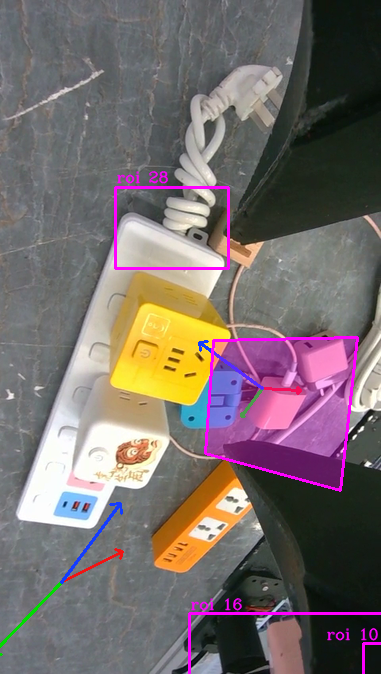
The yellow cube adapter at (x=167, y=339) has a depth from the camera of 201 millimeters.
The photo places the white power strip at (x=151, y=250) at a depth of 235 millimeters.
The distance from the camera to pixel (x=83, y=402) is 279 millimeters.
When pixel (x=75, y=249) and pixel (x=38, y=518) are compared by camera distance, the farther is pixel (x=38, y=518).
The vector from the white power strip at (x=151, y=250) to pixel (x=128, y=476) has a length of 160 millimeters.
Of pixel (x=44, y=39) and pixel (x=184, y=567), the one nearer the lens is pixel (x=44, y=39).
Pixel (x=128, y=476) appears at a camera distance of 244 millimeters.
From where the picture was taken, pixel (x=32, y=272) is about 257 millimeters away.
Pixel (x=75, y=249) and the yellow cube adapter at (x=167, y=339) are 113 millimeters apart.
